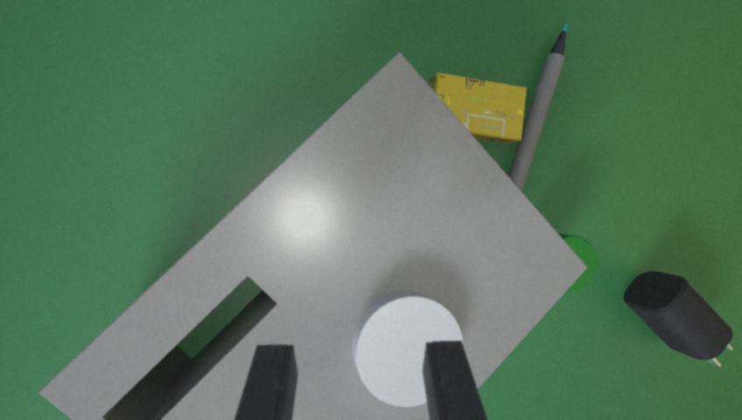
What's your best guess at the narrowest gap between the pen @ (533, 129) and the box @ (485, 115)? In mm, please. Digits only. 5
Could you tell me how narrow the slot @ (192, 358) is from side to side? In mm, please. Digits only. 15
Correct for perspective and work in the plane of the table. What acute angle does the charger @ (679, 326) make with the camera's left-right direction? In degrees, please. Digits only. 43
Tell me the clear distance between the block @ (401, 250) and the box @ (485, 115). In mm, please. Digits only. 12
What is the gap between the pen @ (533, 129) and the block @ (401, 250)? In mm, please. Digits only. 15
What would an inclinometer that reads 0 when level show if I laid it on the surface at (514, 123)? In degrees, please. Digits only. 0
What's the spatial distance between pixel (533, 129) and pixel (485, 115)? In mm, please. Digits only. 34
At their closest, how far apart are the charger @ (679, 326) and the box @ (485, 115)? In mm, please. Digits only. 123
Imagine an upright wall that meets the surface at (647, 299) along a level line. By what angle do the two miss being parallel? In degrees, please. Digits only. 0
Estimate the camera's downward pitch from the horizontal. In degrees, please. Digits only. 79
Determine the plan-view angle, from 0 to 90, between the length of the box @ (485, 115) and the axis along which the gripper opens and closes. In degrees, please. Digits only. 7
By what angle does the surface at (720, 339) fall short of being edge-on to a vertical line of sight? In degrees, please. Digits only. 90
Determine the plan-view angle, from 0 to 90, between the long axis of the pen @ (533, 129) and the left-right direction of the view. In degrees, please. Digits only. 71
